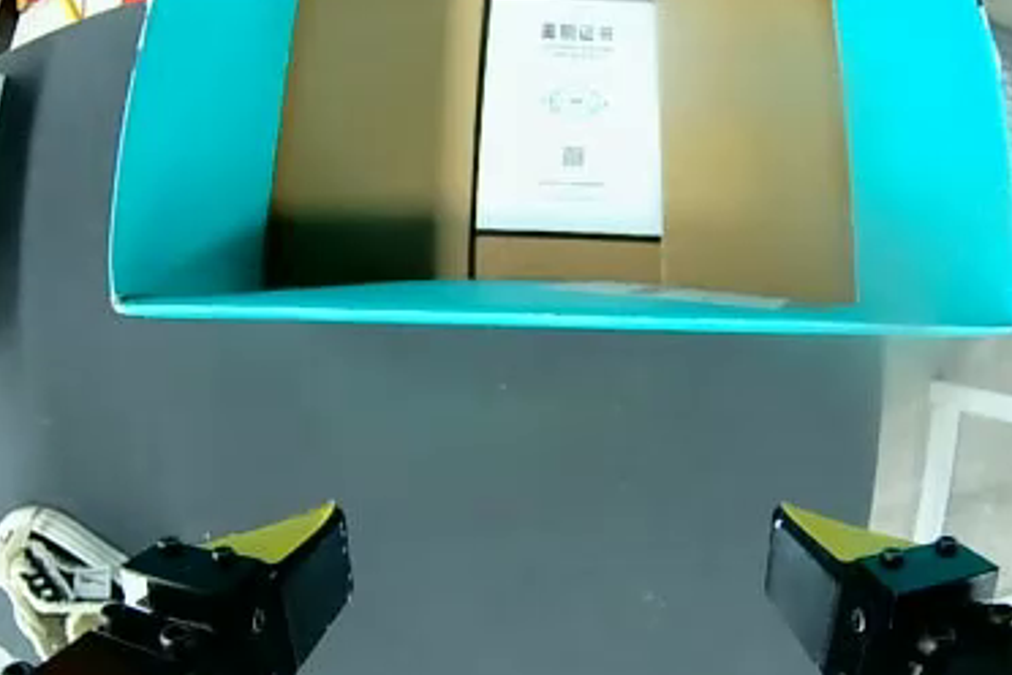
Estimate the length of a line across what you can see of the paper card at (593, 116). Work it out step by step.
True size ≈ 11.5 cm
Opposite edges: (480, 113), (659, 118)
Size in the image = √((659 - 480)² + (118 - 113)²) = 179 px
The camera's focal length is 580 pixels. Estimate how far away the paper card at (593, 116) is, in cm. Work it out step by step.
Distance from the camera = focal length · true size / size in the image = 580 · 11.5 / 179 = 37.3 cm
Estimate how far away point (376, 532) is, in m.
0.35
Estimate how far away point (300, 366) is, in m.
0.35
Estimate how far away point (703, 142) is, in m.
0.35
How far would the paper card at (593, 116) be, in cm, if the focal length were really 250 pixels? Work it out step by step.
Distance from the camera = focal length · true size / size in the image = 250 · 11.5 / 179 = 16.1 cm
